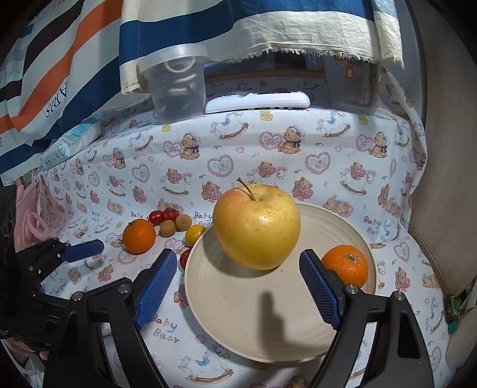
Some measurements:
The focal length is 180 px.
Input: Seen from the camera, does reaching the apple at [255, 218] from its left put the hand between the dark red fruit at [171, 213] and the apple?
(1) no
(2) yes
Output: 2
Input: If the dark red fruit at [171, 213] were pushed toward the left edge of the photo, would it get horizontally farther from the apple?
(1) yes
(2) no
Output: 1
